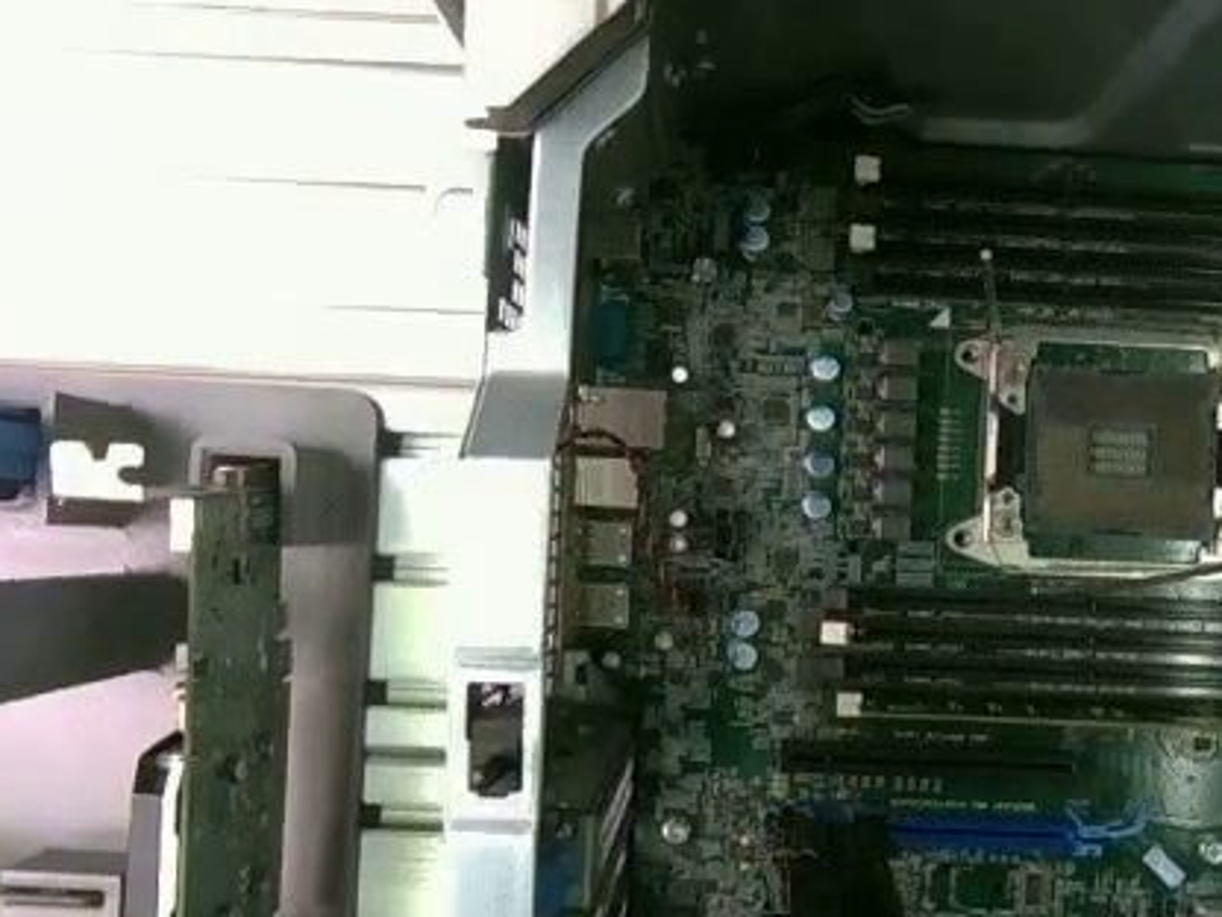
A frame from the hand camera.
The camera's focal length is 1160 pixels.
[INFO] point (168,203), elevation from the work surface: 0 cm
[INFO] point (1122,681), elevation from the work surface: 2 cm
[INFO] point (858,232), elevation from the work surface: 4 cm
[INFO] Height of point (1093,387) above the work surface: 2 cm
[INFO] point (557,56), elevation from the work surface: 17 cm
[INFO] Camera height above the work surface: 37 cm
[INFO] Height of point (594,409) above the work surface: 5 cm
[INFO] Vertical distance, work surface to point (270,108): 0 cm
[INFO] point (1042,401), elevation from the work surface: 2 cm
